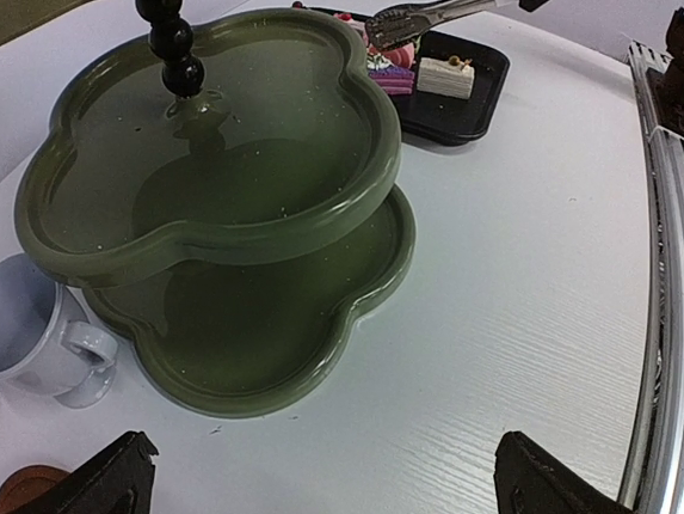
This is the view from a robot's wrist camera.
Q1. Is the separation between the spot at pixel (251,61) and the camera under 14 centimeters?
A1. No.

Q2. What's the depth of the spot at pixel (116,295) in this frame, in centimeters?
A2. 28.9

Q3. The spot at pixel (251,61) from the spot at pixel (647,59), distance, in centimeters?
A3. 76.0

